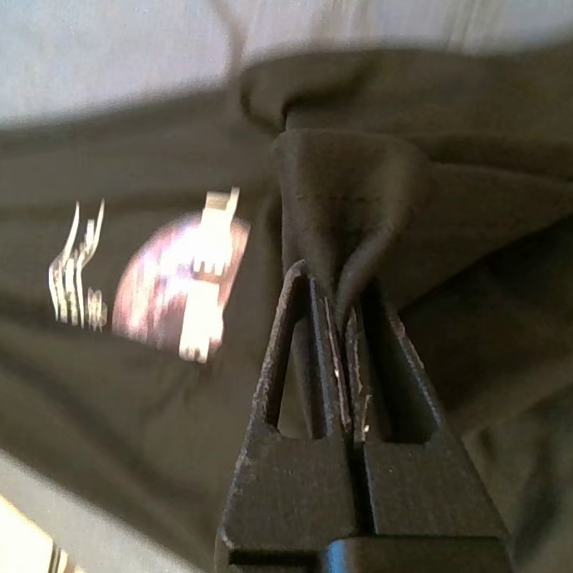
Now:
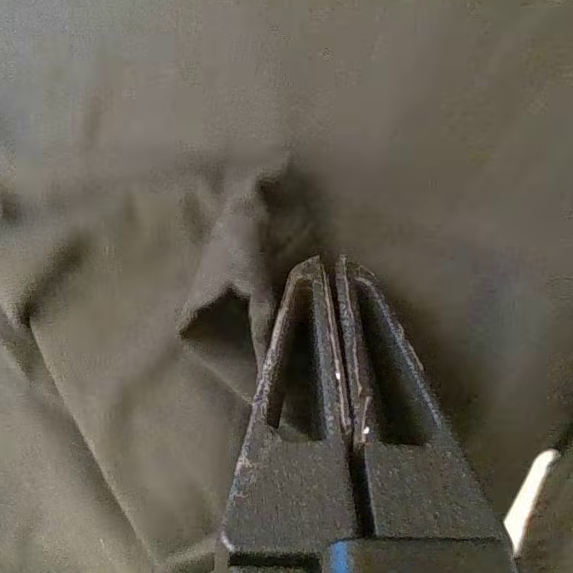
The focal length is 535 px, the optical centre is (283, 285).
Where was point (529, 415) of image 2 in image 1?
out of view
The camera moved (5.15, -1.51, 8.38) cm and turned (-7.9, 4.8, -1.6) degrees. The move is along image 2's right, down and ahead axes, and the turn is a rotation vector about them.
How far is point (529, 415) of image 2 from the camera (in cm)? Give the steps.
Same point in image 1: out of view, so can't triangulate
Estimated depth ≈ 11.6 cm
